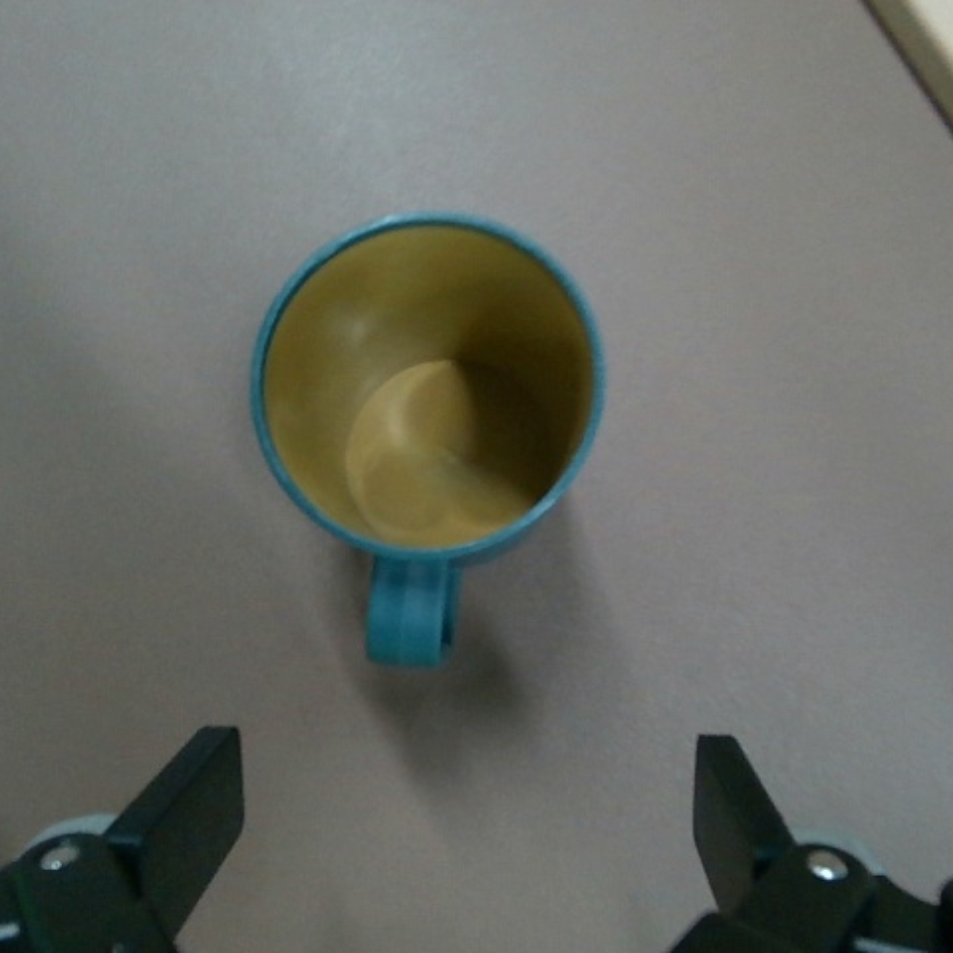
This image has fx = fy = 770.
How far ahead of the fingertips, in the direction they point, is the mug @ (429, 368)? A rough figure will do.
About 12 cm along the axis.
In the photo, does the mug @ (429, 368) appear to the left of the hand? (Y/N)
Y
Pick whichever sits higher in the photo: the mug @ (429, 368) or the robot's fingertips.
In the photo, the mug @ (429, 368) appears higher than the robot's fingertips.
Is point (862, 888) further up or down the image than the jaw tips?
In the image, point (862, 888) appears further down.
